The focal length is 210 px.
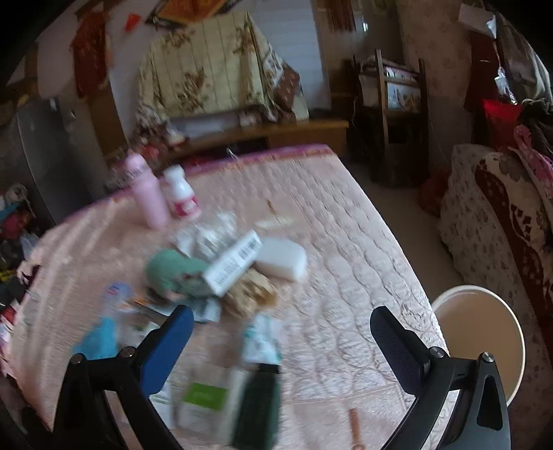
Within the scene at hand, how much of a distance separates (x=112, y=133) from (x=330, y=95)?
1.912 metres

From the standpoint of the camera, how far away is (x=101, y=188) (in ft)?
5.277

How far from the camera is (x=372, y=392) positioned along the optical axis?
14.8 centimetres

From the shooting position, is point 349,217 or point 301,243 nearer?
point 301,243

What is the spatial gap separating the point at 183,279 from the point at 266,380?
12.2cm

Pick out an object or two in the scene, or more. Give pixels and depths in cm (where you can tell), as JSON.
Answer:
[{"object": "patterned sofa", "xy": [501, 222]}, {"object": "green-labelled carton", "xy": [204, 398], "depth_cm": 14.6}, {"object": "white sponge", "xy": [282, 258], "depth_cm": 25.5}, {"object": "white barcoded box", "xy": [235, 260], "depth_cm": 23.9}, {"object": "teal sock", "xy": [173, 273], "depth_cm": 19.8}, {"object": "white bucket", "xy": [484, 332]}]

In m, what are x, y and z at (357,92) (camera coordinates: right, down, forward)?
(0.583, -1.136, 1.227)

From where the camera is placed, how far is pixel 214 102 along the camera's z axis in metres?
1.230

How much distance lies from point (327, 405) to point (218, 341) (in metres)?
0.135

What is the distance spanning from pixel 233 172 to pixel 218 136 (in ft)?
3.373

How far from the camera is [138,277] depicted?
308mm

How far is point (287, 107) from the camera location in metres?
1.230

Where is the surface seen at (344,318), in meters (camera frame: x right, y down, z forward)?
(0.069, 0.081, 0.214)

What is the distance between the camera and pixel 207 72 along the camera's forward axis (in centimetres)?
105.6

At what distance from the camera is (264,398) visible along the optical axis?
13.8 centimetres

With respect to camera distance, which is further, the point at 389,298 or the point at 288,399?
the point at 389,298

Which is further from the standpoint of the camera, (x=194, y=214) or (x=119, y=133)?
(x=119, y=133)

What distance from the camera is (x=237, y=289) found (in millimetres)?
216
